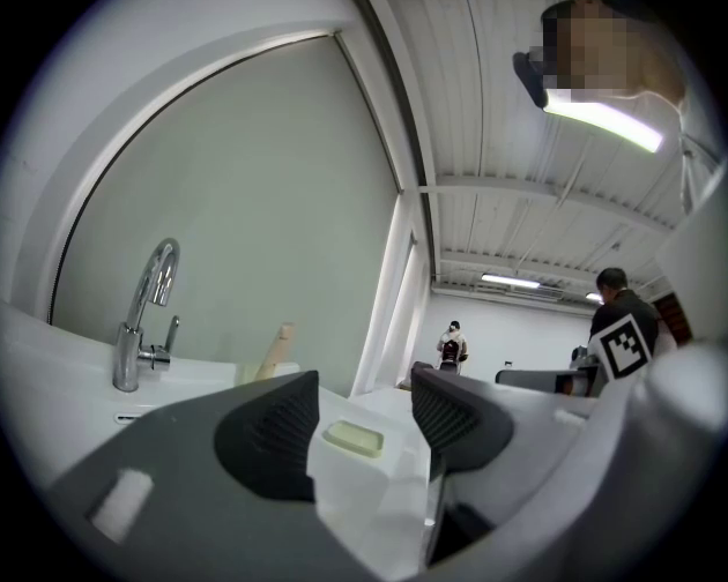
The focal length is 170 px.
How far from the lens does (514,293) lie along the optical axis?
10.802 feet

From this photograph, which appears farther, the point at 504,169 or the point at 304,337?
the point at 504,169

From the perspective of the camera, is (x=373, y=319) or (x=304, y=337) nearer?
(x=304, y=337)

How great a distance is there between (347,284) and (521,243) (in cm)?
291.2

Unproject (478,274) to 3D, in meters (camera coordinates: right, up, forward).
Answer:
(2.513, 0.361, 3.385)

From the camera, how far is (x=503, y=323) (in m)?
3.483

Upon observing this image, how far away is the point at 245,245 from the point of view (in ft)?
1.655

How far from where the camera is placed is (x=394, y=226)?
1.647m

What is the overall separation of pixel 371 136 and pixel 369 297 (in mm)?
1293

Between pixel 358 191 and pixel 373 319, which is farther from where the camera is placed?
pixel 373 319

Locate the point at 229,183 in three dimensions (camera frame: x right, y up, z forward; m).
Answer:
(-0.415, 0.330, 0.403)

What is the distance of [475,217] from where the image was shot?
6.926 feet

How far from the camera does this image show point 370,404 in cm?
106.8

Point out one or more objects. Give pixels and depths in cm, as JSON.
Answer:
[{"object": "soap dish", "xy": [354, 439], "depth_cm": 31.1}]

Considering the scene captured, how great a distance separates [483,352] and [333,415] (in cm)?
432.9

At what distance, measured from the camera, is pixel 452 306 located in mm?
4050

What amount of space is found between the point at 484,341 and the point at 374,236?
12.673 feet

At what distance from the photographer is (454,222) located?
2.341m
